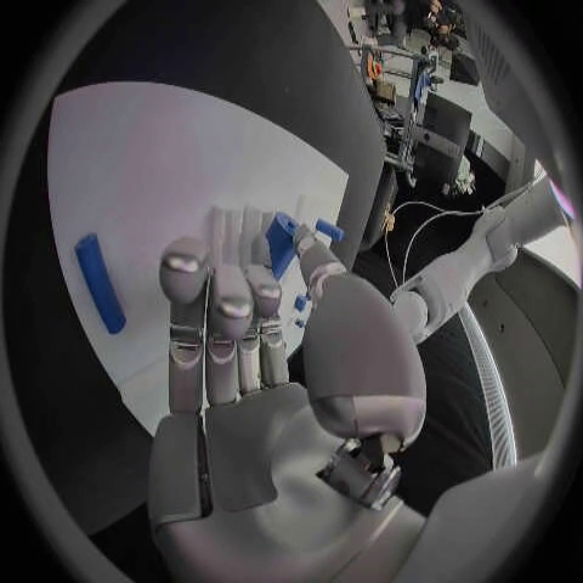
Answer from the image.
how much further is the surface at 266,109 than the surface at 171,188 from the cam 2.7 cm
From this vantage point, how far off is the surface at 299,165? 17.2 cm
Quick sanity check: the surface at 188,182 more than 20 cm out from the camera? no
